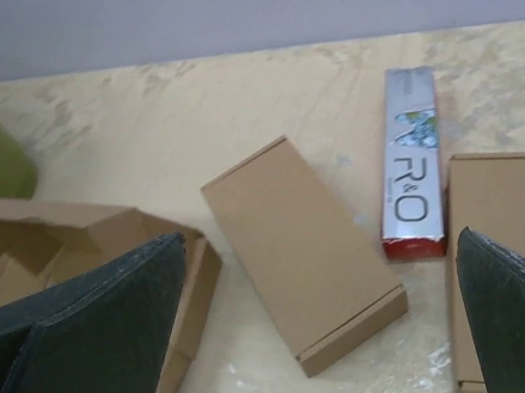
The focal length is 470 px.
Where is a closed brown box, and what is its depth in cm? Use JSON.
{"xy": [301, 249], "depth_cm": 36.7}
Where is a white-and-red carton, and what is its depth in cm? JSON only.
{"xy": [411, 159], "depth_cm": 40.3}
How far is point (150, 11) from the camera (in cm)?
55.1
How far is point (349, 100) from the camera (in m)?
0.509
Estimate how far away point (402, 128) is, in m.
0.423
